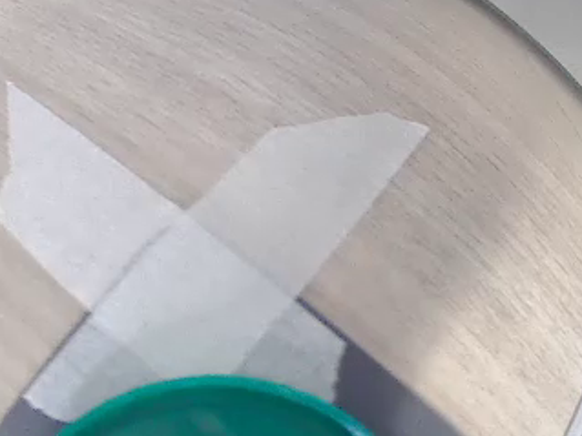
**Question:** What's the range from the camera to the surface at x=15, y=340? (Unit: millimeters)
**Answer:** 98

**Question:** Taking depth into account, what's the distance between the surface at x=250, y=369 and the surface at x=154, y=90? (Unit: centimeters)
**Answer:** 7.3

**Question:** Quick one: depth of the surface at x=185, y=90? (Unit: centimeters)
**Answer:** 12.5

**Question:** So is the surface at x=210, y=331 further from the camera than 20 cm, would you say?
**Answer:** Nope.

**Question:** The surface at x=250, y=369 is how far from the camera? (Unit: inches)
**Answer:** 4.0

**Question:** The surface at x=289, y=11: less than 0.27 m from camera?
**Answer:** Yep.

